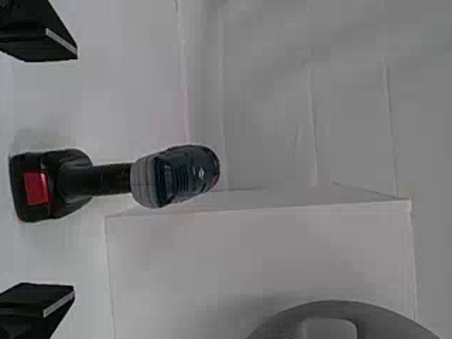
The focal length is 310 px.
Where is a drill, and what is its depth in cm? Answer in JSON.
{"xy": [112, 178], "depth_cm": 26.9}
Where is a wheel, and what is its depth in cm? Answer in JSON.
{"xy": [393, 324], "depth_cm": 30.7}
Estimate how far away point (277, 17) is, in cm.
95.7
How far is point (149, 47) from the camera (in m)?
0.684
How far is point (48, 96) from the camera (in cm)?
33.2
